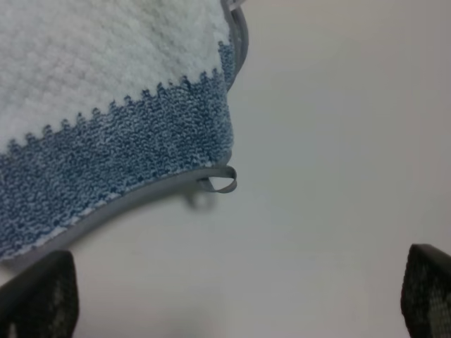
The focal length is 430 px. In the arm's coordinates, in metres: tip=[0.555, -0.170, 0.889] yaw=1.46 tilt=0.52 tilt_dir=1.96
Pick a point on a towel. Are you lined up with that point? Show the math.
Towel: at (115, 86)
Spot straight below the gripper: (123, 195)
Offset right in the image ≈ -0.003 m
Offset up in the image ≈ 0.055 m
Image right, in the arm's axes = (cos(yaw), sin(yaw)) = (cos(1.46), sin(1.46)) = (0.111, 0.994)
Image up, in the arm's axes = (-sin(yaw), cos(yaw)) = (-0.994, 0.111)
Move = offset right × image right + offset up × image up = -0.003 × (0.111, 0.994) + 0.055 × (-0.994, 0.111) = (-0.055, 0.003) m
Goal = tip + move = (0.555, -0.170) + (-0.055, 0.003) = (0.500, -0.167) m
Length of the move = √((-0.055)² + 0.003²) = 0.055 m
Lined up (within 0.02 m)? 0.055 ≥ 0.02, so no
